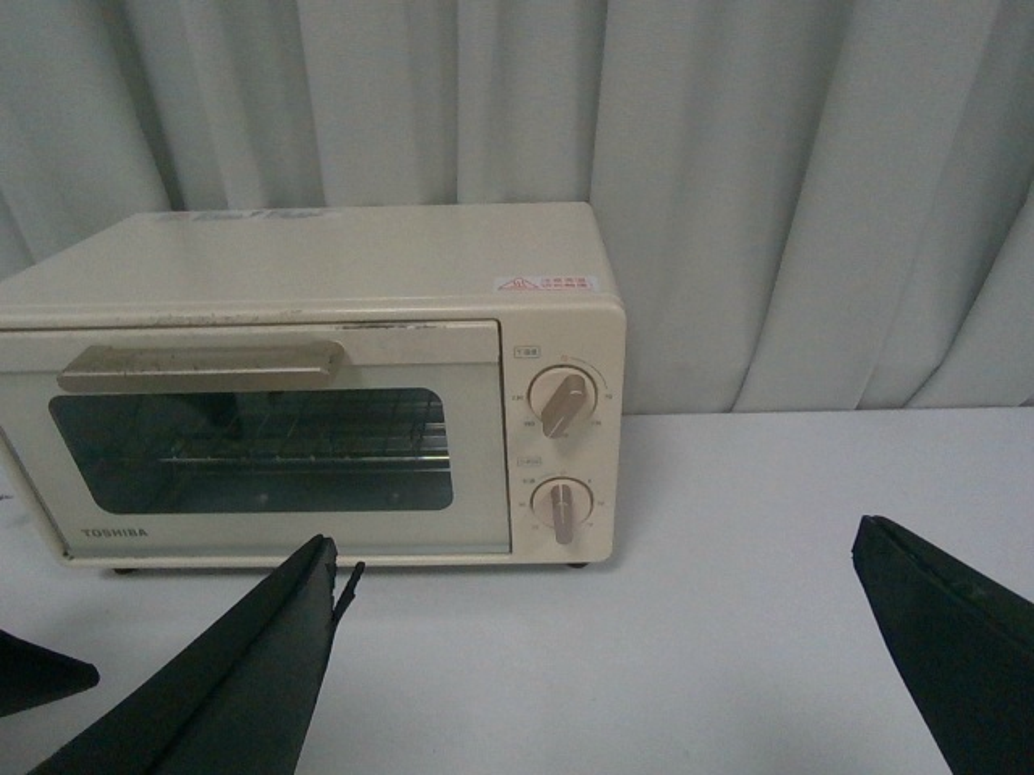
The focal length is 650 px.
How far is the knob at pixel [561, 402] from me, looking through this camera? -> Its depth is about 336 mm.
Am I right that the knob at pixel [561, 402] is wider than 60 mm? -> No.
